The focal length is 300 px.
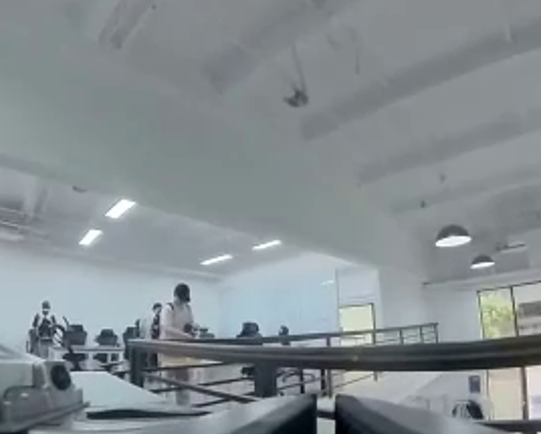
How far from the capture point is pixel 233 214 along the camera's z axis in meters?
3.501

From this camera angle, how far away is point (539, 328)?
5056mm

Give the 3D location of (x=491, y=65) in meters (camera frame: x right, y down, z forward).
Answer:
(2.421, -1.800, 2.740)

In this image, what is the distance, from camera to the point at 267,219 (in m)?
3.880

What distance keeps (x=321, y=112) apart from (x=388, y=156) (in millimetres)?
1656

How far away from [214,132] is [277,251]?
374.0cm

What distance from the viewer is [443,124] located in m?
4.018

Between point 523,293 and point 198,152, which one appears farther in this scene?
point 523,293

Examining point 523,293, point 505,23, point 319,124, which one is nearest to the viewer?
point 505,23

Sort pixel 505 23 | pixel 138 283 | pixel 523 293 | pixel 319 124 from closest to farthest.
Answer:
1. pixel 505 23
2. pixel 319 124
3. pixel 523 293
4. pixel 138 283

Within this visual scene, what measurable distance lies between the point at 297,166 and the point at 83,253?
5688mm

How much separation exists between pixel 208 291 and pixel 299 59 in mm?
5750

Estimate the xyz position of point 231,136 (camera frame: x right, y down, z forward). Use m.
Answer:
(-0.490, -0.986, 3.729)

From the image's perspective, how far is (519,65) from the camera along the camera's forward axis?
2.746 meters

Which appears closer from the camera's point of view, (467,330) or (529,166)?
(529,166)

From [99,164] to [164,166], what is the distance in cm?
63.6

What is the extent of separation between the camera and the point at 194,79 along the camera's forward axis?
3.333m

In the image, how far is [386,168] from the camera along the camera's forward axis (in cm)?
509.2

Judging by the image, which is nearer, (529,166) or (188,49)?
(188,49)

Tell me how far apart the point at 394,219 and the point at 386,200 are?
1.959 feet

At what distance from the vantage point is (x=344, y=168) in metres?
5.347

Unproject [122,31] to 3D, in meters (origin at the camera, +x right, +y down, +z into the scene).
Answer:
(-1.380, -1.681, 2.509)

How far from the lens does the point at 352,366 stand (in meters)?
0.917
